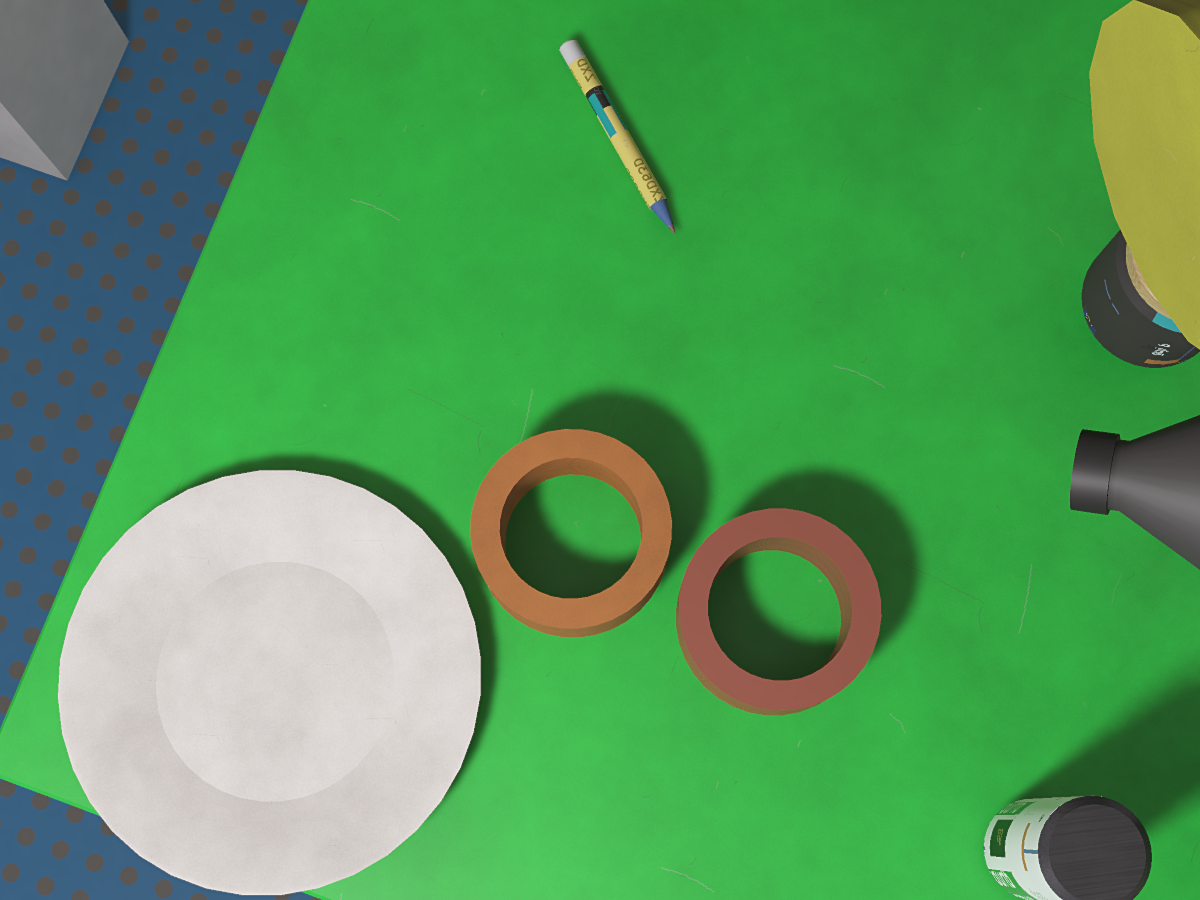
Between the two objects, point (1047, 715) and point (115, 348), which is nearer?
point (1047, 715)

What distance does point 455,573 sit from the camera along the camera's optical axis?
995mm

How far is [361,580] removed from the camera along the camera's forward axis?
3.243 ft

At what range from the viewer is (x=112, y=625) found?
0.977m

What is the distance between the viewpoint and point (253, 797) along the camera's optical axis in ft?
3.173

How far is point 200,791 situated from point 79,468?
1.016 m

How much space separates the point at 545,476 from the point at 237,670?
19.9cm

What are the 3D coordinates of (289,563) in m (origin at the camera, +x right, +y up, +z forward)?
(-0.172, -0.063, 0.993)

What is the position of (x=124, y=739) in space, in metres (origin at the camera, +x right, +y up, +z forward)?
(-0.257, -0.156, 0.967)

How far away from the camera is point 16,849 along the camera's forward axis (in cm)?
182.9

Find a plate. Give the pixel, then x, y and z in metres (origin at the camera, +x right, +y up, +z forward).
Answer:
[269,682], at (-0.181, -0.127, 0.980)

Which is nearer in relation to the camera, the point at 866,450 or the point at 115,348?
the point at 866,450

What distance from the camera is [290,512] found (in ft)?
3.246

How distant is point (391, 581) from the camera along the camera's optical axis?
0.984 metres

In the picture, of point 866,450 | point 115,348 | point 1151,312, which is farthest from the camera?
point 115,348

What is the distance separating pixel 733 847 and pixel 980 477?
0.247m

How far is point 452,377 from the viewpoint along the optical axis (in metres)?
1.018

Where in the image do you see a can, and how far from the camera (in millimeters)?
[1068, 849], 831 millimeters

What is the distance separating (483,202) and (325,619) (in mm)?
257
